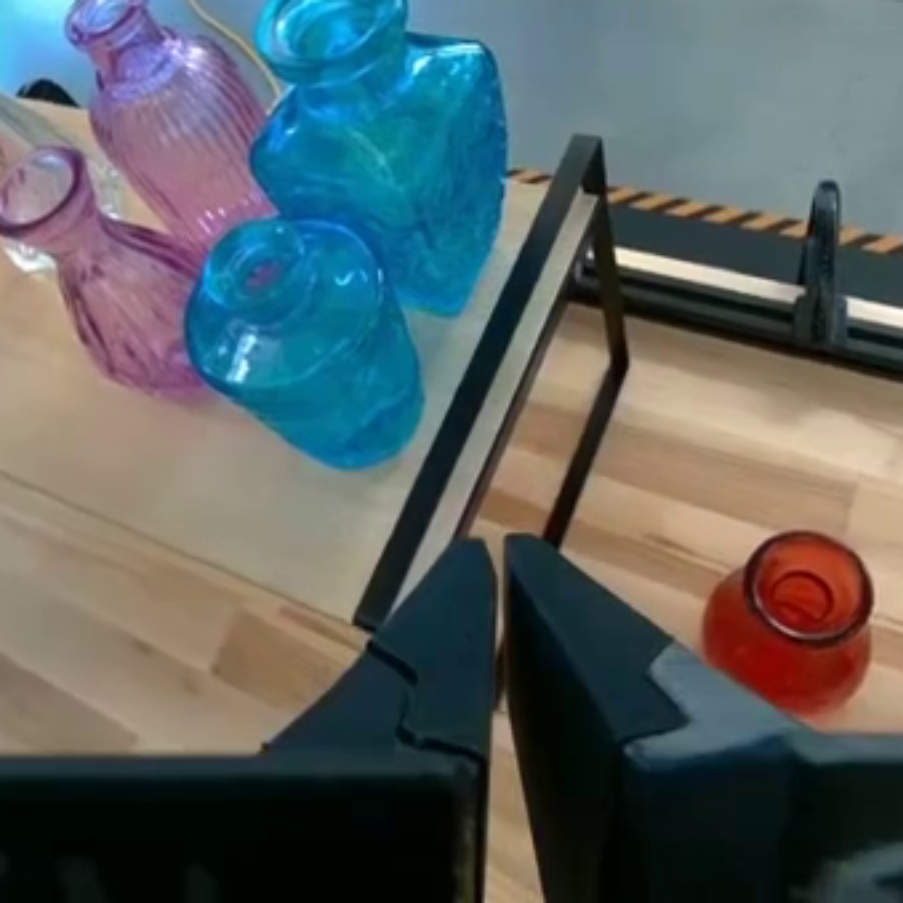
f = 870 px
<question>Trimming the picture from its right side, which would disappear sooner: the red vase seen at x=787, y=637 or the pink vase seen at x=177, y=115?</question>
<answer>the red vase</answer>
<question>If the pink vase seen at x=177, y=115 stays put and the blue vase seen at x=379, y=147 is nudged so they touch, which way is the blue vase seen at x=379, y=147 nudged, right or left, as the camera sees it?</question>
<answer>left</answer>
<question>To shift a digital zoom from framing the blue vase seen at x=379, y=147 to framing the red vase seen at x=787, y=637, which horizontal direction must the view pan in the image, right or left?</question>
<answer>right</answer>
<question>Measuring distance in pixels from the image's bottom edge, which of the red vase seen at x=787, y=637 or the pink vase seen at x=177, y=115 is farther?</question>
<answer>the pink vase</answer>
